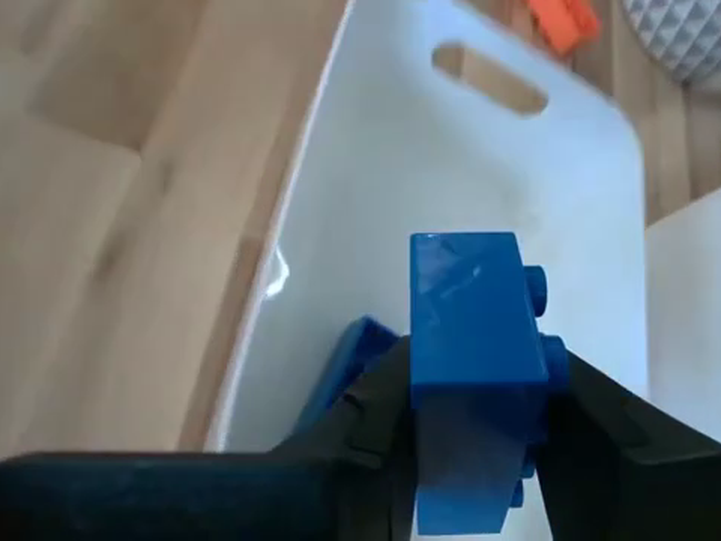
- lateral/vertical alignment correction for the blue brick
(in millimeters) No need to be exact. Number only. Positive means left and down.
= (5, -17)
